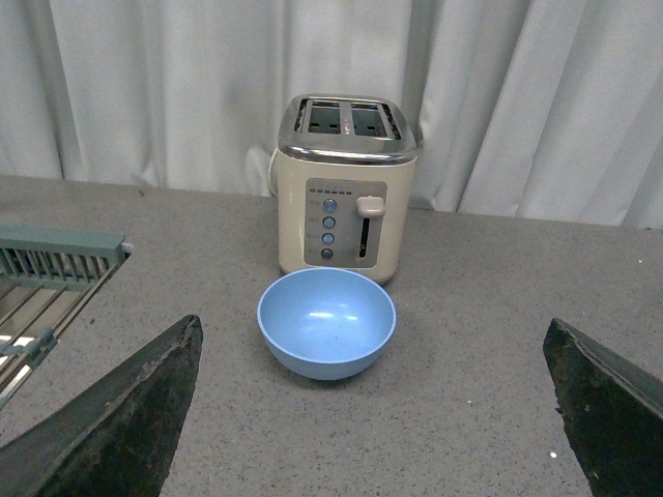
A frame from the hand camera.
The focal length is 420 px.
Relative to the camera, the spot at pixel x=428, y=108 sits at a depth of 61 cm.
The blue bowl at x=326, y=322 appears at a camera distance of 46 cm.
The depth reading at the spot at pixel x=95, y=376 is 39 cm.
